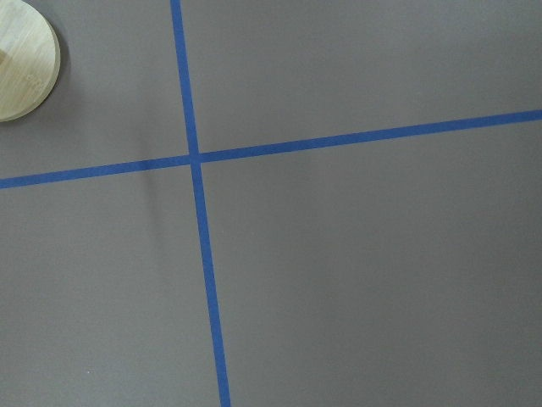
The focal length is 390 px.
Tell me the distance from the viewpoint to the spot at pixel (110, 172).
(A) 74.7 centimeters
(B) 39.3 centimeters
B
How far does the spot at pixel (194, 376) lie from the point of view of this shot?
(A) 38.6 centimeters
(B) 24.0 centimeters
A
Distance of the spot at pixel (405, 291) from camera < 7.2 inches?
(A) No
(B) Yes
A
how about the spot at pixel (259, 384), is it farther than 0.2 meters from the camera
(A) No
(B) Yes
B
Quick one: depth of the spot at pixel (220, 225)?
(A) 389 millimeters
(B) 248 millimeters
A
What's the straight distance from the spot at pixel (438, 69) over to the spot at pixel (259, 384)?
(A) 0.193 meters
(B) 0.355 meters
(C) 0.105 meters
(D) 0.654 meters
B
